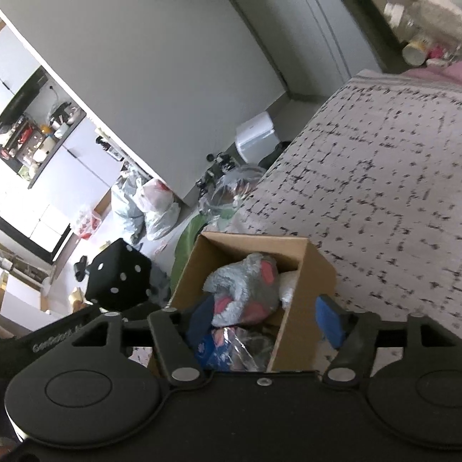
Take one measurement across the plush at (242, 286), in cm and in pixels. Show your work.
Real span ≈ 7.2 cm
Edge pixels: (236, 262), (252, 324)
Apparent span = √((252 - 236)² + (324 - 262)²) = 64 px
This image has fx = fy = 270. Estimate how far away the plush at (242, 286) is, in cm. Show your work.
Depth = focal length × real span / apparent span = 270 × 7.2 / 64 = 30.4 cm
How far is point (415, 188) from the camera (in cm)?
30.7
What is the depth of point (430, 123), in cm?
33.3
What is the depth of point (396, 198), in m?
0.316
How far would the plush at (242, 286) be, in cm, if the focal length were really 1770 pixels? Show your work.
Depth = focal length × real span / apparent span = 1770 × 7.2 / 64 = 199.1 cm
